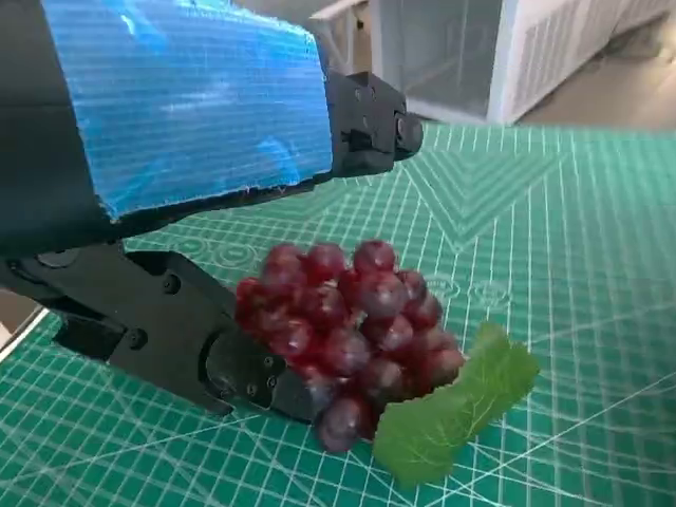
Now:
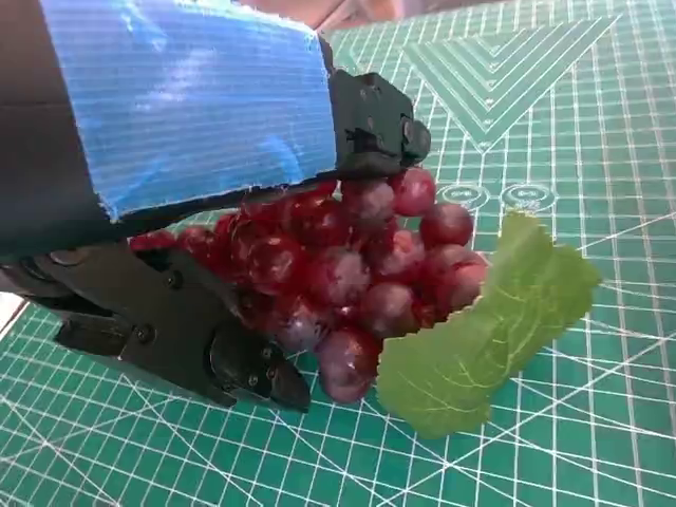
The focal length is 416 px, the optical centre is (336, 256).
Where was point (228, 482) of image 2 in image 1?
out of view
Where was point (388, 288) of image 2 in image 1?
[384, 364]
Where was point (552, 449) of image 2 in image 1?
[498, 502]
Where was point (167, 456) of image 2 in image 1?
[169, 491]
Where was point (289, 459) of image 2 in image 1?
[283, 499]
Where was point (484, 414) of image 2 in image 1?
[448, 470]
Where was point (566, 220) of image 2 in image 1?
[518, 319]
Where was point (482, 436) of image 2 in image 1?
[445, 488]
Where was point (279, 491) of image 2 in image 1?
out of view
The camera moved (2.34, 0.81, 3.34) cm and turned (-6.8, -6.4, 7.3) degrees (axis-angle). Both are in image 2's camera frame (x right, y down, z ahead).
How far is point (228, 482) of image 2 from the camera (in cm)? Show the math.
Match in image 1: out of view, so can't triangulate
Depth ≈ 13.3 cm
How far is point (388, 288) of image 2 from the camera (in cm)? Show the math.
Match in image 1: (384, 364)
Lens distortion: small
With the camera's turn undone = (384, 364) rotated by (6.8, 6.4, -7.3) degrees = (440, 305)
Disparity in x = 440 - 388 = 52 px
Pixels from centre = 440 - 336 = 104 px
Depth = (focal length × move right - pixels from centre × move ahead) / disparity = (416 × 2.34 - 104 × 3.34) / 52 = (973.44 - 347.36) / 52 = 626.08 / 52 = 12.0 cm
